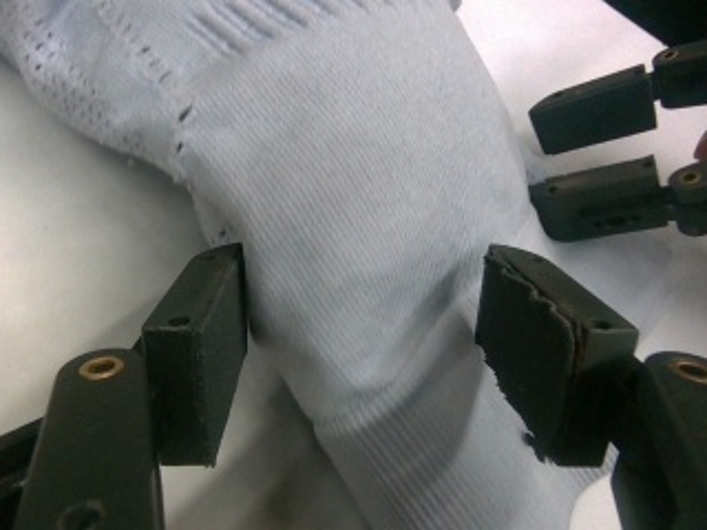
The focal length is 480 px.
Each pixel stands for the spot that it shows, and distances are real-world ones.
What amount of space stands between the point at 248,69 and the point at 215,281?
4.8 centimetres

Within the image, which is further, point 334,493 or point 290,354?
point 334,493

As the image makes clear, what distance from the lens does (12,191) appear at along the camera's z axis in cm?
13.3

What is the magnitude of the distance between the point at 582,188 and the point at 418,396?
0.099m

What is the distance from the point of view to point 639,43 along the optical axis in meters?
0.317

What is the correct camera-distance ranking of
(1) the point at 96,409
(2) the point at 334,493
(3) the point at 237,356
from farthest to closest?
(2) the point at 334,493, (3) the point at 237,356, (1) the point at 96,409

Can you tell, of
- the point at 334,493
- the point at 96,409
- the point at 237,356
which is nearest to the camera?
the point at 96,409

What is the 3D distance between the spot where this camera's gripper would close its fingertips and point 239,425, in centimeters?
5.0

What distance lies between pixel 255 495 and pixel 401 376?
0.169ft

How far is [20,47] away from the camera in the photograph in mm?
129

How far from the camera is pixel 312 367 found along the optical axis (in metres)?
0.097

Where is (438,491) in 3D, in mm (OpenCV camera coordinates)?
(17, 45, 97)

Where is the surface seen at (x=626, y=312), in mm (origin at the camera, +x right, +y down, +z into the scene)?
(105, 18, 192)

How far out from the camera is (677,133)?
27.4 cm

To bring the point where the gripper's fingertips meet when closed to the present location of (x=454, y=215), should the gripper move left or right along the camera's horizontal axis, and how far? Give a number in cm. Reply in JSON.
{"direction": "right", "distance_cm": 2.2}

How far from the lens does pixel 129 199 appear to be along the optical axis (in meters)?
0.144

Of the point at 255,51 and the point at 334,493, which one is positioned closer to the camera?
the point at 255,51

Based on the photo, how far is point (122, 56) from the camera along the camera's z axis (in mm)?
118

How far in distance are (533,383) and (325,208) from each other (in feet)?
0.166

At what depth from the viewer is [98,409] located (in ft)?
0.190

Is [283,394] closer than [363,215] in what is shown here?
No

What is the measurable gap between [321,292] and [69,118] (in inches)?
3.83

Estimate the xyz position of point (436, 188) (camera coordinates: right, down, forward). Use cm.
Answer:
(1.9, -1.8, 11.4)

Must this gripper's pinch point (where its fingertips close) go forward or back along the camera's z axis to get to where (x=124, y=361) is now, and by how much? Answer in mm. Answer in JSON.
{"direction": "back", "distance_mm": 45}

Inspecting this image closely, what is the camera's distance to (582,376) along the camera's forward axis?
0.075 m

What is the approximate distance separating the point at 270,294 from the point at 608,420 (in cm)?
6.2

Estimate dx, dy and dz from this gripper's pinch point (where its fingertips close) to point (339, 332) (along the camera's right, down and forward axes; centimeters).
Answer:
(-0.5, 0.7, -1.6)
